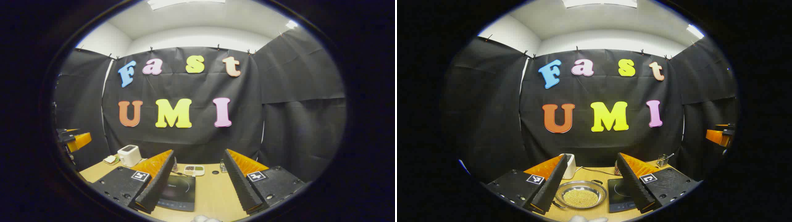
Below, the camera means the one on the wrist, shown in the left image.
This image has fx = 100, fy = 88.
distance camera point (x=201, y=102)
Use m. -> Close to 0.911 m.
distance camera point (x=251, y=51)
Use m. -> Close to 0.973 m.
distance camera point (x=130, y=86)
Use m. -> Close to 0.893 m.
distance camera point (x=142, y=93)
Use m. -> Close to 0.898 m.
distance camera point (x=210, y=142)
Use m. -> Close to 0.883 m.
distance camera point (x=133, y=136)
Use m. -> Close to 0.856 m.
